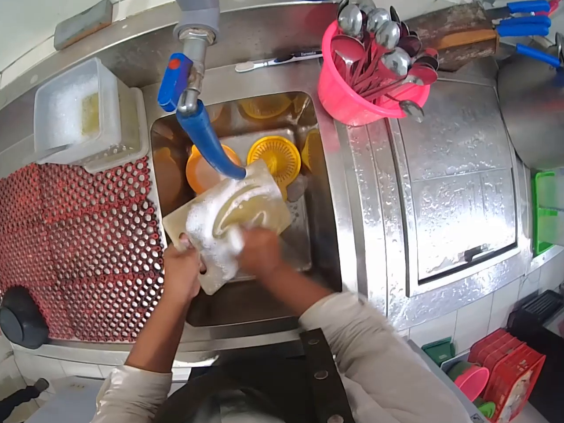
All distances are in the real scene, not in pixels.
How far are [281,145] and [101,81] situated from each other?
1.616 feet

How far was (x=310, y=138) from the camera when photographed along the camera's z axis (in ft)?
2.107

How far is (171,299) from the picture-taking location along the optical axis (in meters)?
0.339

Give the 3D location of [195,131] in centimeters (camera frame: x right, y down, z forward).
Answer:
(-6.0, -5.8, 17.9)

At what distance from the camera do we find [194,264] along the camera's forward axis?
376 millimetres

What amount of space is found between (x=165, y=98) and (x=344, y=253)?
412 mm

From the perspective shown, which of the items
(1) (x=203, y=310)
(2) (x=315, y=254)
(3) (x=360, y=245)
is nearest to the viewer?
(3) (x=360, y=245)

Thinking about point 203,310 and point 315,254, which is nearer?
point 203,310

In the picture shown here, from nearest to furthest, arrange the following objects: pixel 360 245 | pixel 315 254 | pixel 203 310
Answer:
pixel 360 245, pixel 203 310, pixel 315 254

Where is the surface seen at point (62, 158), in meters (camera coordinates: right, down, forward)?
(-0.331, -0.088, 0.306)

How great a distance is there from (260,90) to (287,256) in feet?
1.526

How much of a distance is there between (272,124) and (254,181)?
26.2 cm

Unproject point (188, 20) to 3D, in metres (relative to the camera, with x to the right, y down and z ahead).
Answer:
(-0.058, -0.133, 0.143)

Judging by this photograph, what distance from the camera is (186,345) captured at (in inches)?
18.96

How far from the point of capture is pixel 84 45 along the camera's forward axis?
26.0 centimetres

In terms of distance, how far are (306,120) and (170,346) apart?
54.4 centimetres

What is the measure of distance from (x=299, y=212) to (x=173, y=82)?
0.614 metres

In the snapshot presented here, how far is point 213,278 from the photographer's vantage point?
425 millimetres

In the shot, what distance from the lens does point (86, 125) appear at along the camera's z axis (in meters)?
0.313

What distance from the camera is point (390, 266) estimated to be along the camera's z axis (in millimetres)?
474

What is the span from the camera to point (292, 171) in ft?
2.348
